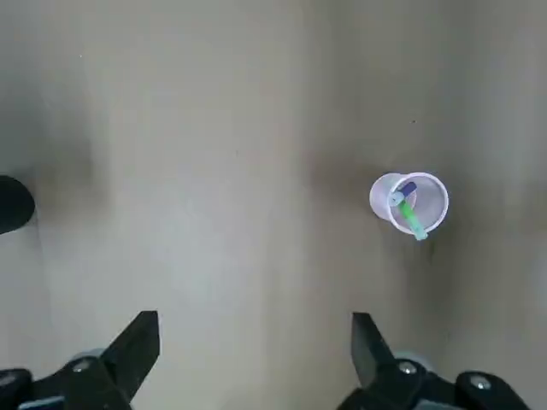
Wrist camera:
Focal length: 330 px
hand lateral shift for the green pen near [414, 220]: right 20 cm
the green pen near [414, 220] along-axis distance ahead of gripper: 32 cm
